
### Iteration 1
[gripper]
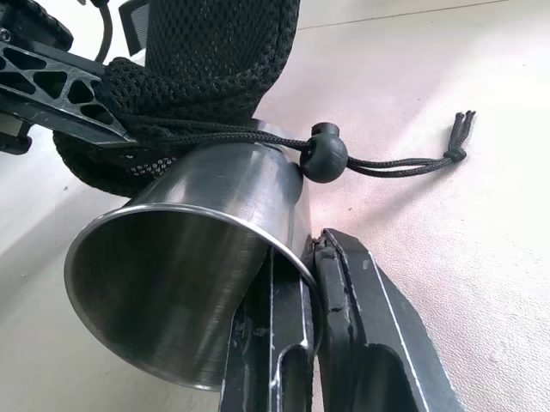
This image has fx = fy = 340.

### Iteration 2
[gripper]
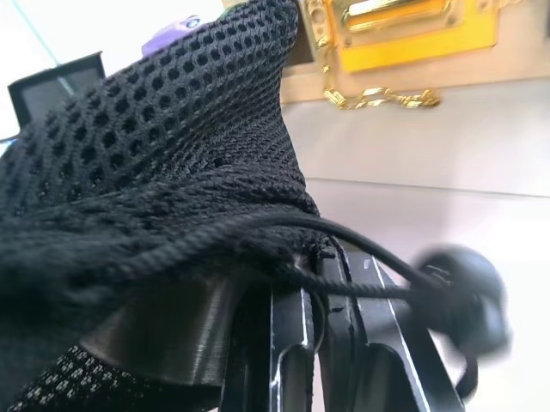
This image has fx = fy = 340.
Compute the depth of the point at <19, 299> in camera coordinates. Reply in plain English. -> From the lens, the point at <19, 299> is about 4.6 cm away.
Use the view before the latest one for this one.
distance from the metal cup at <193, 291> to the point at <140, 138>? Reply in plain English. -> The actual distance between the metal cup at <193, 291> and the point at <140, 138> is close to 5.2 cm.
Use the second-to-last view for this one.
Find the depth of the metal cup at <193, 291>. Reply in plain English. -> In camera coordinates, the metal cup at <193, 291> has a depth of 11.0 cm.
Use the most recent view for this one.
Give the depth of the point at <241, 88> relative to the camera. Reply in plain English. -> In camera coordinates, the point at <241, 88> has a depth of 8.5 cm.
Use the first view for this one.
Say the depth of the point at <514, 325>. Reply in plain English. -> The point at <514, 325> has a depth from the camera of 9.5 cm.
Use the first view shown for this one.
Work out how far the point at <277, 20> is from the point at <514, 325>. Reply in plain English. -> The vector from the point at <277, 20> to the point at <514, 325> has a length of 11.5 cm.
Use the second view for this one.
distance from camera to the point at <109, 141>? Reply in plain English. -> The depth at the point at <109, 141> is 6.2 cm.
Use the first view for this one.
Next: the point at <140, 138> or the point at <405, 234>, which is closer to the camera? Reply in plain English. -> Of the point at <140, 138> and the point at <405, 234>, nearest the camera position is the point at <140, 138>.
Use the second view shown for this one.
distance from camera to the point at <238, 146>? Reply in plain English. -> The photo places the point at <238, 146> at a depth of 8.5 cm.
